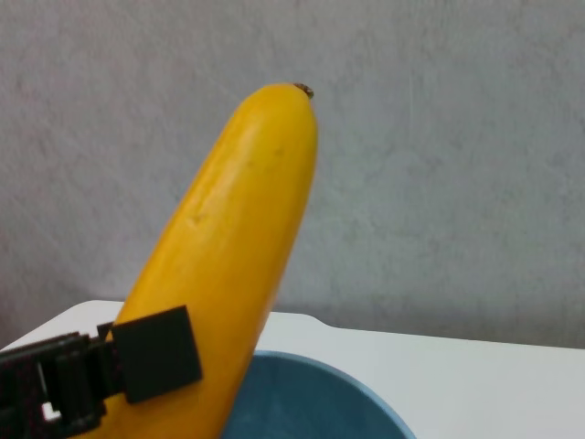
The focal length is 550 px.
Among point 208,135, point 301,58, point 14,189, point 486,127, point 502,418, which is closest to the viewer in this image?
point 502,418

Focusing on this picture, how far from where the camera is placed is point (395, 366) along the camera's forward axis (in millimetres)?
528

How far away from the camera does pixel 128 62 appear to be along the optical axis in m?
0.68

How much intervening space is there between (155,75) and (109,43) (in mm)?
76

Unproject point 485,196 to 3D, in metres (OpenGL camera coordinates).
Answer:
(0.173, 0.023, -0.515)

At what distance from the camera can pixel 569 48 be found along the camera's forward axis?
17.29 inches

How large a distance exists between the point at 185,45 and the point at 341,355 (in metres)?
0.38

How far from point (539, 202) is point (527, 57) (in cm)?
12.6

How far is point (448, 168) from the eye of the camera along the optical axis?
0.52 meters

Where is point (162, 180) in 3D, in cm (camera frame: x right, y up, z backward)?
(-17.9, 5.3, -72.8)

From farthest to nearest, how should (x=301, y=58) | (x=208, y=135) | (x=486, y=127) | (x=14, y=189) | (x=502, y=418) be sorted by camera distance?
(x=14, y=189) > (x=208, y=135) > (x=301, y=58) > (x=486, y=127) > (x=502, y=418)

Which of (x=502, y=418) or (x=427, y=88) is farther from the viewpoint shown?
(x=427, y=88)

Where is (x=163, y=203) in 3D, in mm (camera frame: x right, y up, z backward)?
(-181, 23, -743)

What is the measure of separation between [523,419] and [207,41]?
1.571ft

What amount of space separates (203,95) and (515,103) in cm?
34.3

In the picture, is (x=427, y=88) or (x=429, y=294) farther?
(x=429, y=294)

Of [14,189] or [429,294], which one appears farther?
[14,189]

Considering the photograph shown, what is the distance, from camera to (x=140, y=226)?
2.565 ft

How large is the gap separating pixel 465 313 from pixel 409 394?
0.416ft

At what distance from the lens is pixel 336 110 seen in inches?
22.10

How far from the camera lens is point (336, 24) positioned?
52.7 centimetres

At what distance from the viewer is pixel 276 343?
61.7 cm

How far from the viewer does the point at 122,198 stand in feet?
2.56
